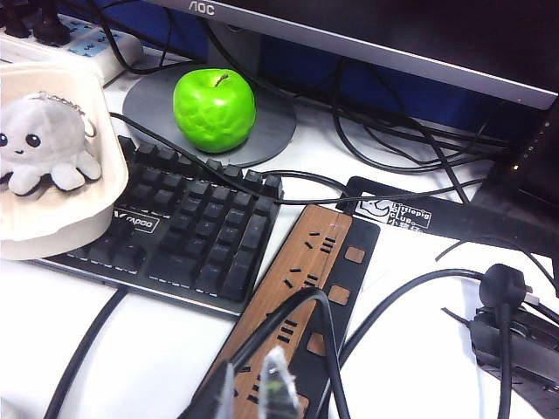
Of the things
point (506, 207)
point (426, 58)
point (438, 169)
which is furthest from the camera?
point (438, 169)

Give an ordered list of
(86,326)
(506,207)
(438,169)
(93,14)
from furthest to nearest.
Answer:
1. (93,14)
2. (438,169)
3. (506,207)
4. (86,326)

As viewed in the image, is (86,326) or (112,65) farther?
(112,65)

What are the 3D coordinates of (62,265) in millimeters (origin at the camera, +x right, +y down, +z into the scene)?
(-162, 42, 292)

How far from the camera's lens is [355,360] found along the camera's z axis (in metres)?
0.292

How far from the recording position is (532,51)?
31.1 cm

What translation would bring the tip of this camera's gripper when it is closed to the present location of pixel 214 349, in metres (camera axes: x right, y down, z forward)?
(-0.041, 0.064, 0.189)

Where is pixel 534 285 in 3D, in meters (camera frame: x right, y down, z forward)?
(0.226, 0.070, 0.360)

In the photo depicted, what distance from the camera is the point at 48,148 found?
0.288 m

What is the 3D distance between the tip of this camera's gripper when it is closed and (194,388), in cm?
19.5

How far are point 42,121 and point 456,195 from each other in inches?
15.72

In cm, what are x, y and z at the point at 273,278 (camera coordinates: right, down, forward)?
(-0.8, 5.3, 29.8)

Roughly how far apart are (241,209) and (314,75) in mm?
284

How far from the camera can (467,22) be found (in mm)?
310

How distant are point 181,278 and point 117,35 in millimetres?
384

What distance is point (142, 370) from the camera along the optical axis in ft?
0.881

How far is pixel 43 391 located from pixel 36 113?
186 millimetres

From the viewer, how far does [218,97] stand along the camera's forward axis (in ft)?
1.197

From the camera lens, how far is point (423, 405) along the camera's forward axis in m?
0.278

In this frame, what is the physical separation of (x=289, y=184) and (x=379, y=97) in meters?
0.217

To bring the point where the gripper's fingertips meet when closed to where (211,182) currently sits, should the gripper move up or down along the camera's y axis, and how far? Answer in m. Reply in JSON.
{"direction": "up", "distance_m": 0.060}

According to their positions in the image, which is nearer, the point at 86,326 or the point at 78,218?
the point at 78,218

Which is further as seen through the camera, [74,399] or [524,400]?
[524,400]

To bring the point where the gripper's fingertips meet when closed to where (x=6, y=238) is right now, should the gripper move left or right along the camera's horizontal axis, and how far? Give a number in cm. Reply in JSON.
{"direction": "left", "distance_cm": 15.0}

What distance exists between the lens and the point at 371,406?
0.892ft

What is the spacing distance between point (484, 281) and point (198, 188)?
24.8 centimetres

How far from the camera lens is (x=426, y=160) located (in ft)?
1.596
